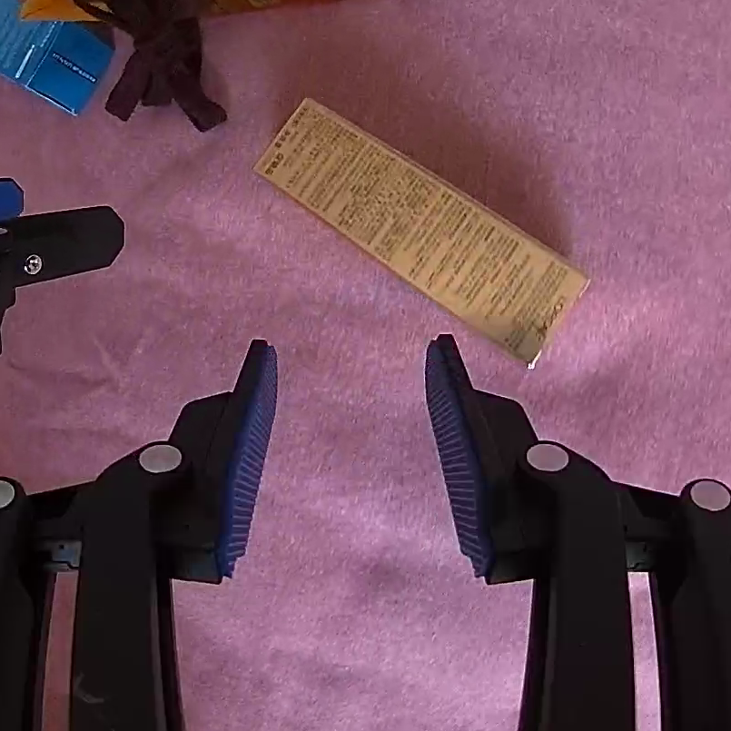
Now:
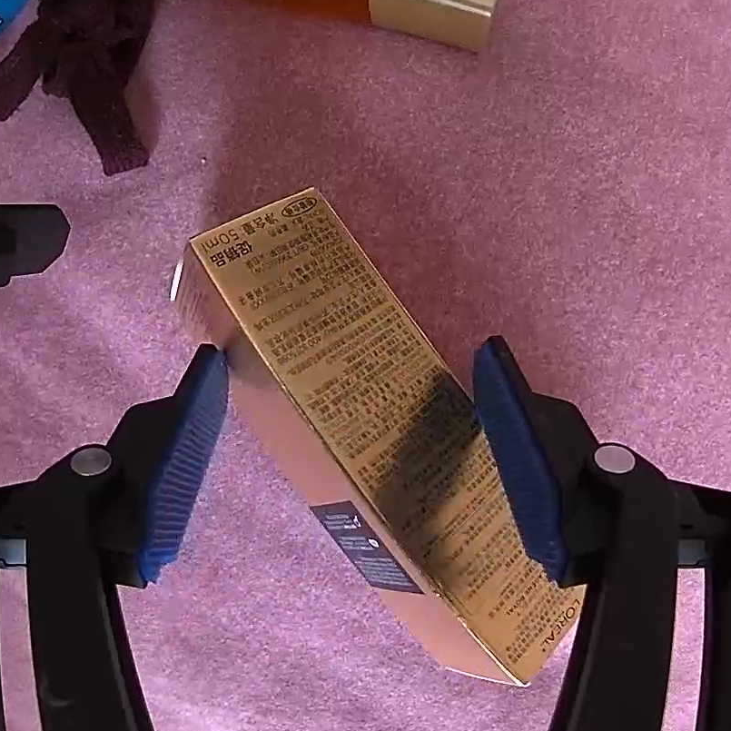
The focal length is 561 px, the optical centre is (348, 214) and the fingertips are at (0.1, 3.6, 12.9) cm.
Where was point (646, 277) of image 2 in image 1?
[550, 73]
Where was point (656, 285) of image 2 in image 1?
[560, 75]
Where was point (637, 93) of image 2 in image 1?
out of view
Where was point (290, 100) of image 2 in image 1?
[303, 52]
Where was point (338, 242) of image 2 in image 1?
[329, 124]
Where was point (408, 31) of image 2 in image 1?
out of view
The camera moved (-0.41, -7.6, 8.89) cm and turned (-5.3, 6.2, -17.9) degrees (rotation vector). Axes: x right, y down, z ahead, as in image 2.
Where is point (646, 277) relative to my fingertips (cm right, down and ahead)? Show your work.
Same point in image 1: (550, 73)
Lens distortion: too large to triangulate
Depth by eye ≈ 14.8 cm
Right of the camera ≈ 8.8 cm
Down from the camera ≈ 1.9 cm
From the fingertips = (right, down, depth) - fingertips = (8.8, 1.9, 14.8) - (0.1, 3.6, 12.9) = (8.7, -1.7, 1.9) cm
Between the fingers? no
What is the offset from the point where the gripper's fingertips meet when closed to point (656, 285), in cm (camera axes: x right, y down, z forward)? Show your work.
Same point in image 1: (560, 75)
Lens distortion: too large to triangulate
Depth by eye ≈ 14.7 cm
Right of the camera ≈ 9.1 cm
Down from the camera ≈ 2.1 cm
From the fingertips = (right, down, depth) - fingertips = (9.1, 2.1, 14.7) - (0.1, 3.6, 12.9) = (9.0, -1.5, 1.8) cm
Between the fingers? no
